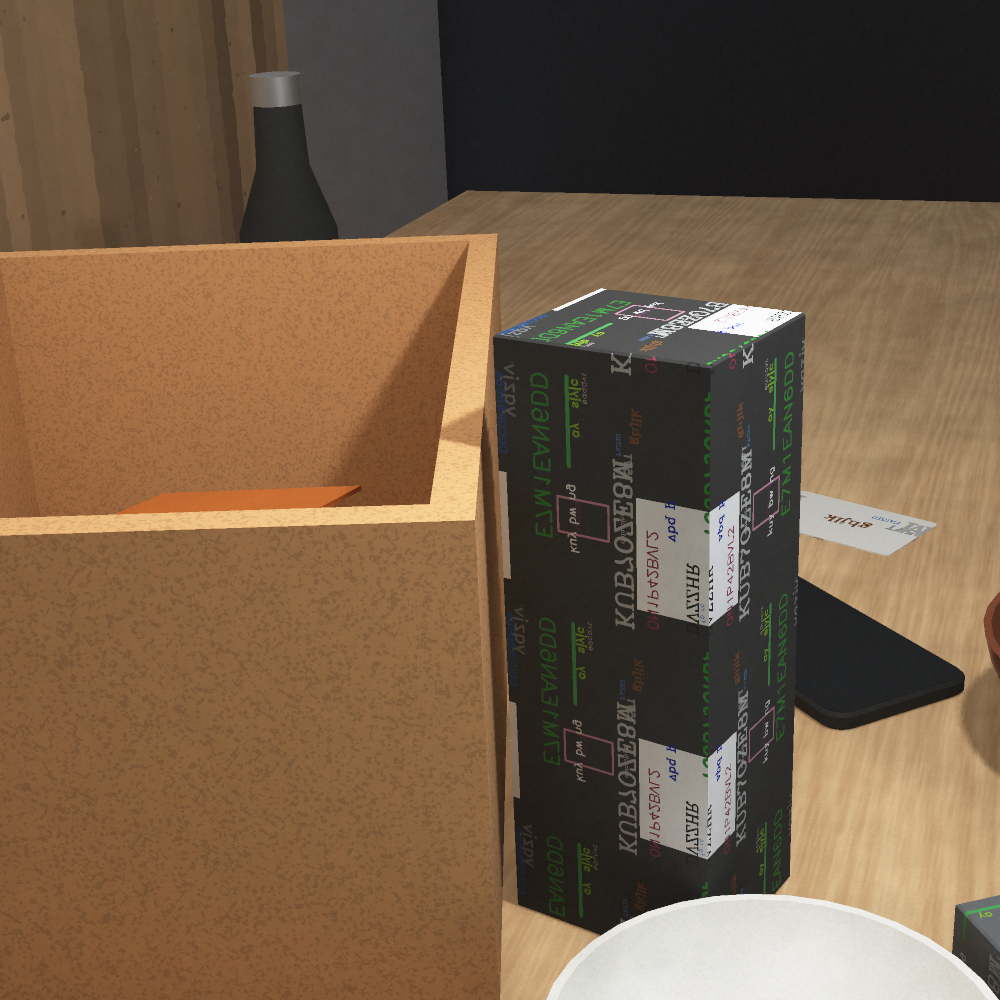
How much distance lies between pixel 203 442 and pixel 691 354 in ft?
1.398

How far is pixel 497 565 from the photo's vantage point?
0.643 metres

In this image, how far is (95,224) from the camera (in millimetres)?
1519

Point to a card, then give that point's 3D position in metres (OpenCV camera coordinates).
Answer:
(858, 524), at (0.194, 0.013, 0.881)

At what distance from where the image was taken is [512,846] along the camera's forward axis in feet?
1.993

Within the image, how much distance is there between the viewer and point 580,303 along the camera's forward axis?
0.527 meters

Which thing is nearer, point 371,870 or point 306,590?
point 306,590

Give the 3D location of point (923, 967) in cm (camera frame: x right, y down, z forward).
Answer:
(12.8, 14.2, 49.4)

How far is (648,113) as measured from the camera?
11.373ft

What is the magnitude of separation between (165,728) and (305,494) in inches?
9.96

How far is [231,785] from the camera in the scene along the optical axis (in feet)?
1.609

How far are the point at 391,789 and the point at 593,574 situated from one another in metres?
0.090

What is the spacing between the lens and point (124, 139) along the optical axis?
5.098ft

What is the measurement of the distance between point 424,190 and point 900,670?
3339mm

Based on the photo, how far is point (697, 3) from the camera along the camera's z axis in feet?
10.814

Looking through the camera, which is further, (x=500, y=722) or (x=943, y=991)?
(x=500, y=722)

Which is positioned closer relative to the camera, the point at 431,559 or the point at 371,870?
the point at 431,559

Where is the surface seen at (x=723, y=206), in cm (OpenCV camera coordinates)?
(23.3, -30.5, 169.4)
